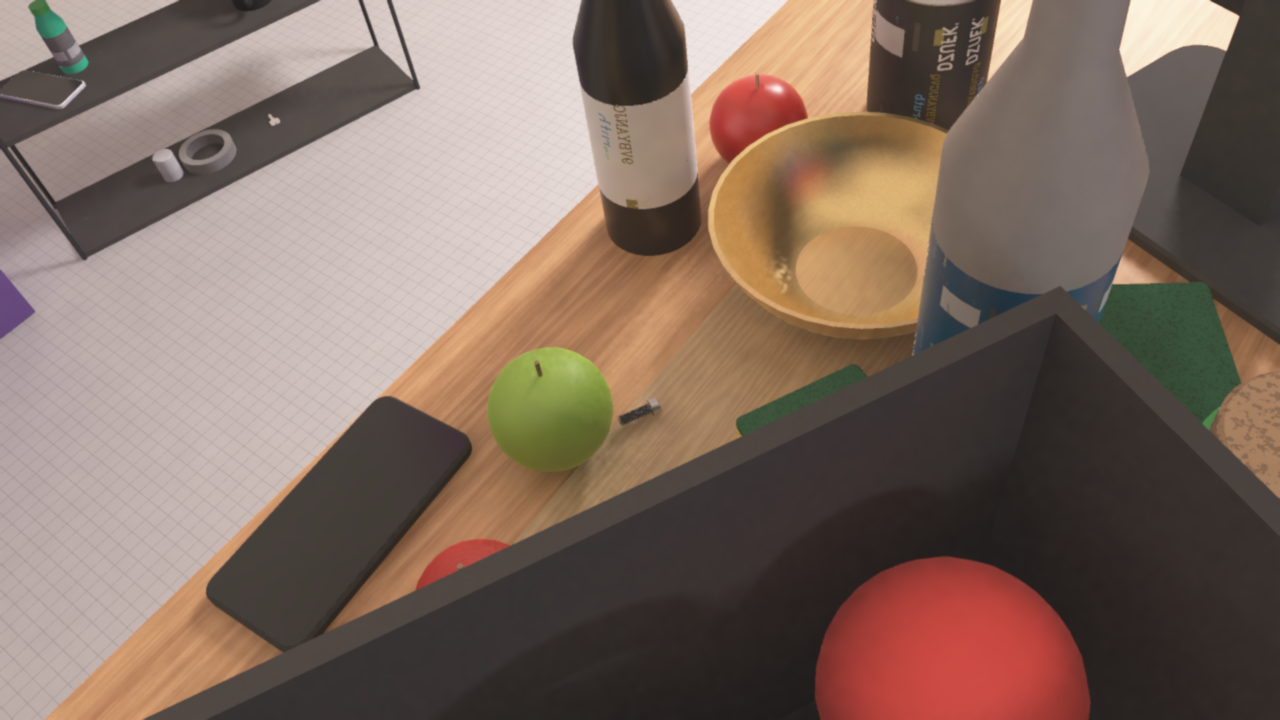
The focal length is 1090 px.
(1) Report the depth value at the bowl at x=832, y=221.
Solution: 0.662m.
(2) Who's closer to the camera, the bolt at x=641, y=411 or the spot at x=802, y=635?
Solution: The spot at x=802, y=635.
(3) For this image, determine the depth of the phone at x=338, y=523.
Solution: 0.564m.
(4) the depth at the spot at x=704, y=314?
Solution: 0.634m.
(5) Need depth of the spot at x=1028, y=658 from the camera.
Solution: 0.307m.
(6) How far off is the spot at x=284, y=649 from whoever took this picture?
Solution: 0.524m.
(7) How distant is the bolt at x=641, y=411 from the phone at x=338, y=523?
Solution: 0.168m.
